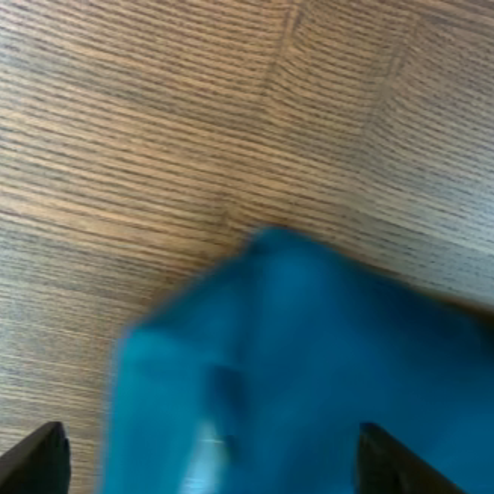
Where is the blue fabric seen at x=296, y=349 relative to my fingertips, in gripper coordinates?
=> right by 3.2cm / down by 3.8cm / forward by 8.7cm
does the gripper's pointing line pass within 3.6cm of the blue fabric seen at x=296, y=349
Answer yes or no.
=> no
